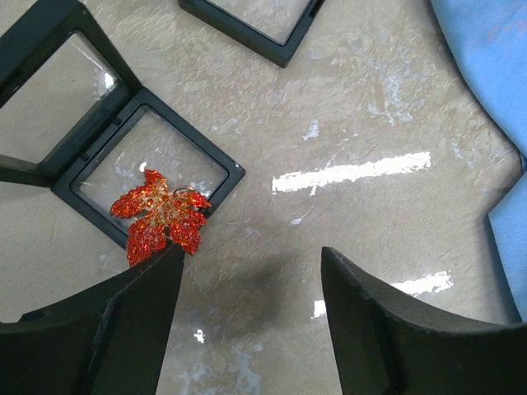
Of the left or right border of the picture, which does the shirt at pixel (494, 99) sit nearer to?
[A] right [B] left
A

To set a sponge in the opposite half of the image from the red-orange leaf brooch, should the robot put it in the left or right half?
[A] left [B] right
B

